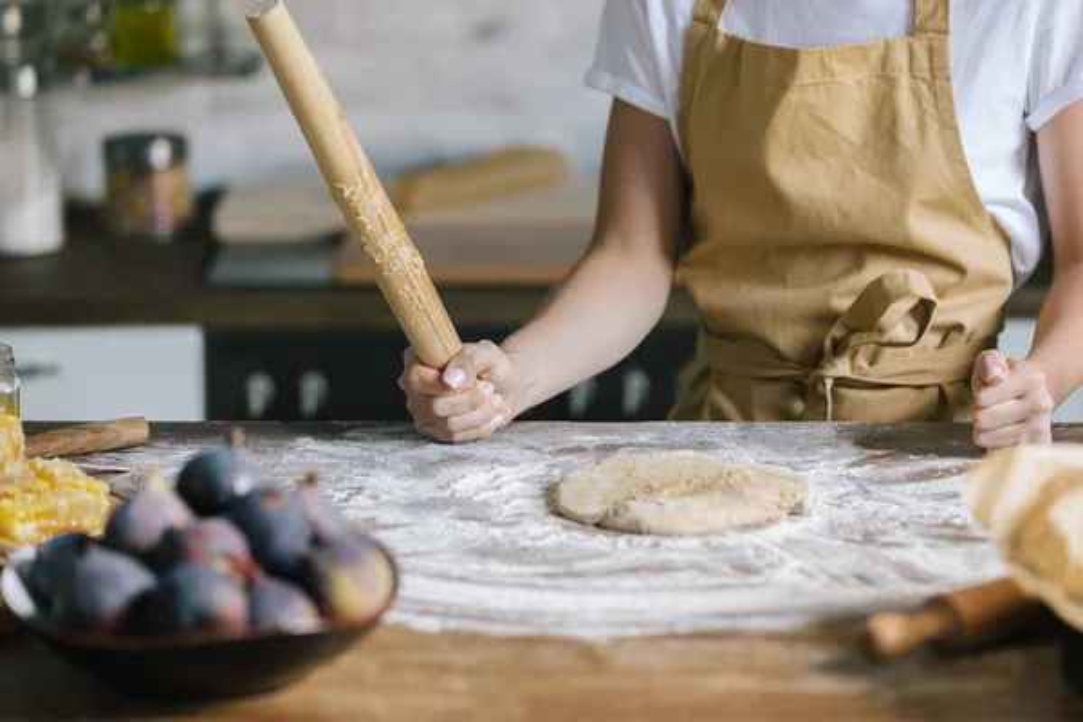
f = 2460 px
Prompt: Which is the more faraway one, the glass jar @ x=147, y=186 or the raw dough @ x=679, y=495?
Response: The glass jar

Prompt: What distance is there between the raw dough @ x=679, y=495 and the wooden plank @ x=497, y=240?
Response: Around 126 cm

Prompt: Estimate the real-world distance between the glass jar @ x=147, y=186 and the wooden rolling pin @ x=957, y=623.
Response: Around 187 cm

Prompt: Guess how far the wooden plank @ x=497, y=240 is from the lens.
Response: Around 323 cm

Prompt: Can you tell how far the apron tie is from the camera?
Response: Around 234 cm

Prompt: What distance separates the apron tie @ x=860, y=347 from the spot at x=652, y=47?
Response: Around 36 cm

